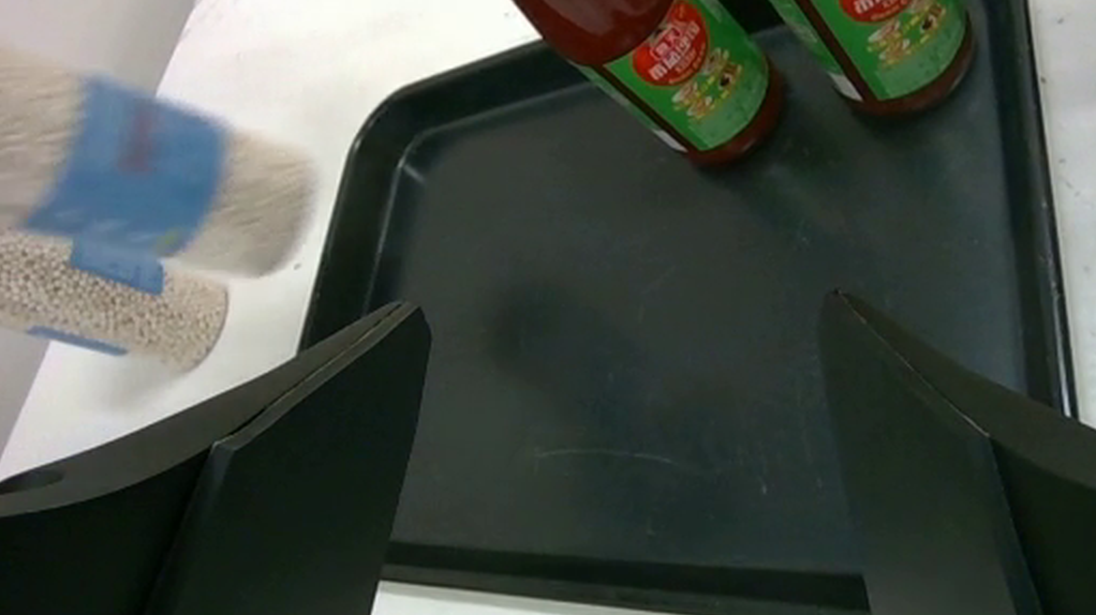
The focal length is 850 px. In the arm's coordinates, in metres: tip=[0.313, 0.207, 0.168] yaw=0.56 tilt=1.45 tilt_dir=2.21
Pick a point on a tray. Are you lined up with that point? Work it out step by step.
Tray: pixel (625, 448)
Going straight down, the gripper lands at: (907, 481)
Offset right in the image ~ -0.102 m
Offset up in the image ~ 0.025 m
Image right, in the arm's axes = (cos(yaw), sin(yaw)) = (cos(0.56), sin(0.56)) = (0.847, 0.531)
Image up, in the arm's axes = (-sin(yaw), cos(yaw)) = (-0.531, 0.847)
Move = offset right * image right + offset up * image up = -0.102 * (0.847, 0.531) + 0.025 * (-0.531, 0.847) = (-0.100, -0.033) m
Goal = tip + move = (0.313, 0.207) + (-0.100, -0.033) = (0.213, 0.174) m
Length of the move = sqrt((-0.100)**2 + (-0.033)**2) = 0.105 m
Lined up (within 0.02 m)? 0.105 >= 0.02, so no
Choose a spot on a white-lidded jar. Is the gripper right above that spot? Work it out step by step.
White-lidded jar: pixel (104, 298)
Going straight down, the gripper lands at: (907, 481)
Offset right in the image ~ -0.391 m
Offset up in the image ~ 0.134 m
Image right, in the arm's axes = (cos(yaw), sin(yaw)) = (cos(0.56), sin(0.56)) = (0.847, 0.531)
Image up, in the arm's axes = (-sin(yaw), cos(yaw)) = (-0.531, 0.847)
Move = offset right * image right + offset up * image up = -0.391 * (0.847, 0.531) + 0.134 * (-0.531, 0.847) = (-0.402, -0.094) m
Goal = tip + move = (0.313, 0.207) + (-0.402, -0.094) = (-0.089, 0.113) m
Length of the move = sqrt((-0.402)**2 + (-0.094)**2) = 0.413 m
Lined up (within 0.02 m)? 0.413 >= 0.02, so no
